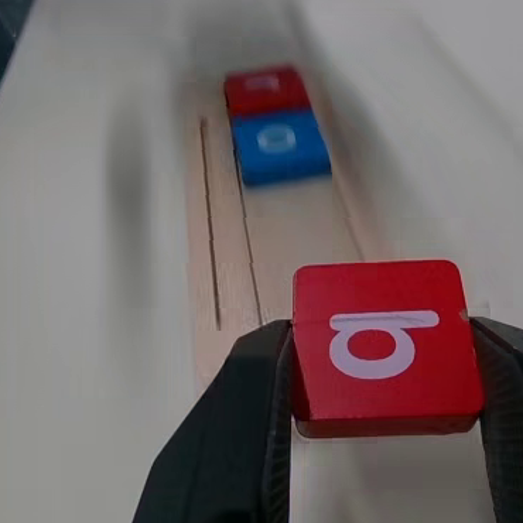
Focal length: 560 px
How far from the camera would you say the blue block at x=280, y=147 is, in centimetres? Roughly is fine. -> 20cm from the camera.
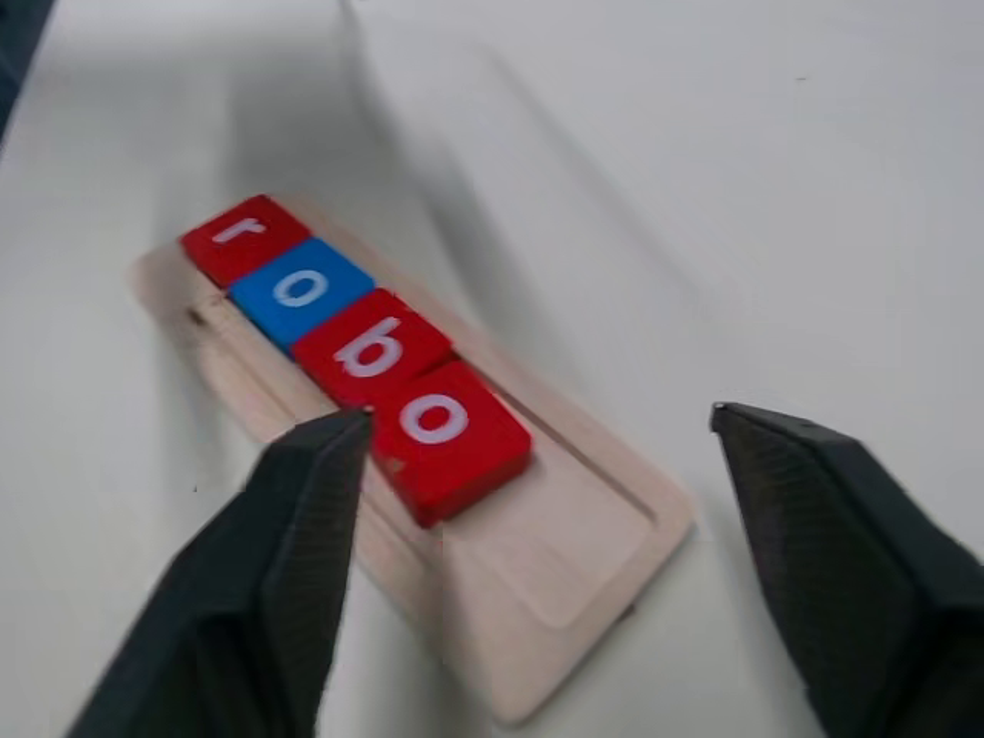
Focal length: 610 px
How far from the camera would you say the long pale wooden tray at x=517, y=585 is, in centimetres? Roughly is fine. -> 13cm from the camera.
